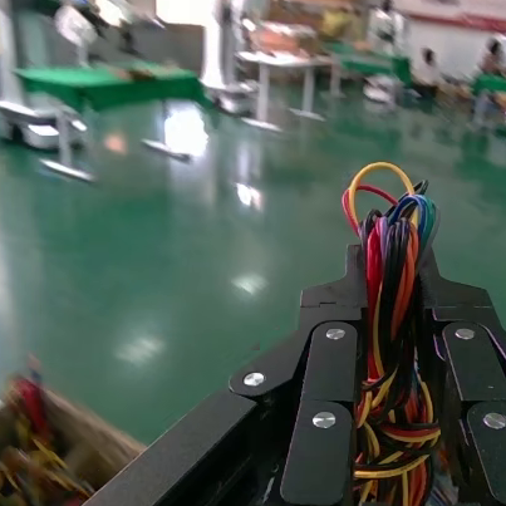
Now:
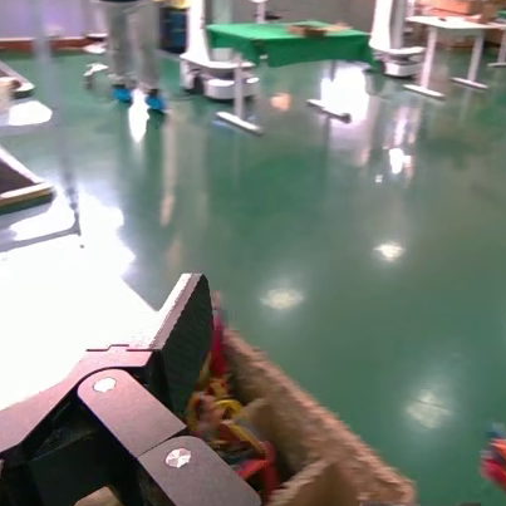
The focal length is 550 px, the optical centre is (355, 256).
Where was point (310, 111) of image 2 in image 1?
[147, 153]
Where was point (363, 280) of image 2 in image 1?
[223, 317]
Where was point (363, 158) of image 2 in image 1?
[209, 196]
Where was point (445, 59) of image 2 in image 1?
[279, 93]
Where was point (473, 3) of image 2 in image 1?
[301, 38]
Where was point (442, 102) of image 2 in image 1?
[282, 134]
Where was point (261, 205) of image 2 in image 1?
[101, 255]
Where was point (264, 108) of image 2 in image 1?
[96, 153]
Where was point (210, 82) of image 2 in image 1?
[30, 129]
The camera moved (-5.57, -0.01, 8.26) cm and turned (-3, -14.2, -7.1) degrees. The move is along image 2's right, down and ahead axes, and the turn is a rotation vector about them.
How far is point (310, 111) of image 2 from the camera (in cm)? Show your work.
Same point in image 1: (147, 153)
Lens distortion: small
With the camera's turn undone = (147, 153) rotated by (3, 14.2, 7.1) degrees = (305, 114)
Shift in x = 305 - 310 = -5 px, too small to triangulate
Depth by eye ≈ 457.6 cm
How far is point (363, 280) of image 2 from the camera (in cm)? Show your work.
Same point in image 1: (223, 317)
Lens distortion: small
With the camera's turn undone = (223, 317) rotated by (3, 14.2, 7.1) degrees = (357, 279)
Shift in x = 357 - 363 = -6 px, too small to triangulate
Depth by eye ≈ 244.6 cm
